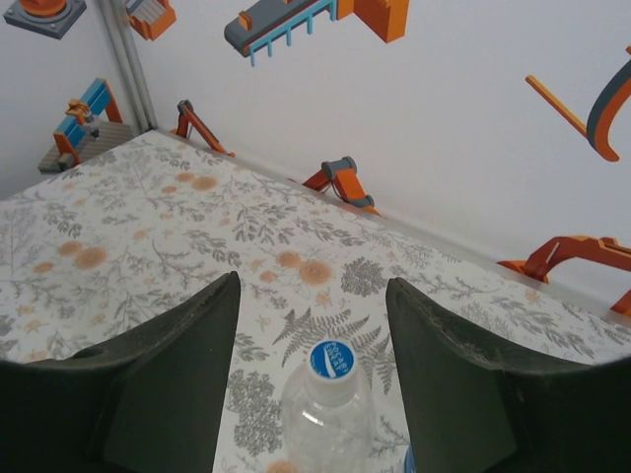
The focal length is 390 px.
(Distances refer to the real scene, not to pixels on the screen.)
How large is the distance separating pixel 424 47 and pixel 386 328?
0.313 metres

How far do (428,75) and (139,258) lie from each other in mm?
421

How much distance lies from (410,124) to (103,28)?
0.579 m

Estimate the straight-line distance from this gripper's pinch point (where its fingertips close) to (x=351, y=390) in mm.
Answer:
96

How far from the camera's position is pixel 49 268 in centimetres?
48.8

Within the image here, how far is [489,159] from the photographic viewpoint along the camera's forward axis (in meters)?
0.454

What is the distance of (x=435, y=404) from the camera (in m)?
0.089

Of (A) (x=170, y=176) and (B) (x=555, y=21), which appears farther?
(A) (x=170, y=176)

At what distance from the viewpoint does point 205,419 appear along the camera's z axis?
0.342 feet

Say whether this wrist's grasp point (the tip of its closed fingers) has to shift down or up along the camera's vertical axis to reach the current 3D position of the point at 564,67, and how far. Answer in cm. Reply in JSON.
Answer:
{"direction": "up", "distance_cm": 17.8}

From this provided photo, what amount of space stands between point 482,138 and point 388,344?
0.844ft

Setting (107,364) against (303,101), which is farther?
(303,101)

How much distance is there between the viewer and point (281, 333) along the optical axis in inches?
16.39

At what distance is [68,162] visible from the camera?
725 millimetres

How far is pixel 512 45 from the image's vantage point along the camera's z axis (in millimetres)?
380

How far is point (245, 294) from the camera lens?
457 millimetres

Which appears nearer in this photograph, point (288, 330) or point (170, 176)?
point (288, 330)

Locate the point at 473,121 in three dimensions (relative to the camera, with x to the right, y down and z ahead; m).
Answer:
(0.179, -0.130, 0.441)

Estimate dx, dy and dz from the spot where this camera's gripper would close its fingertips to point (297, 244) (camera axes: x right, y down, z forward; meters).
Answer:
(-0.025, -0.006, 0.371)

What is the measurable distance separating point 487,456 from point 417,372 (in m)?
0.037

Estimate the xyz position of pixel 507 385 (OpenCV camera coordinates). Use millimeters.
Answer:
(27, 22, 56)

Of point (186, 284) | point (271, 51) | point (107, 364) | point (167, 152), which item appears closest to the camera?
point (107, 364)

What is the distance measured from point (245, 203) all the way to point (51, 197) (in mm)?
307

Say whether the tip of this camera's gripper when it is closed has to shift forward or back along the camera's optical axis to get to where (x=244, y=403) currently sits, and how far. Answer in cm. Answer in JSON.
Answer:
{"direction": "forward", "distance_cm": 21.0}

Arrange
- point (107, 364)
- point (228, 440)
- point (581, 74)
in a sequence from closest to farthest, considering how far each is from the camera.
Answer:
point (107, 364) → point (228, 440) → point (581, 74)

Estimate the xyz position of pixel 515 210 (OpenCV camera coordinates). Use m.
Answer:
(0.241, -0.030, 0.470)

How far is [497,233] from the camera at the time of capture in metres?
0.501
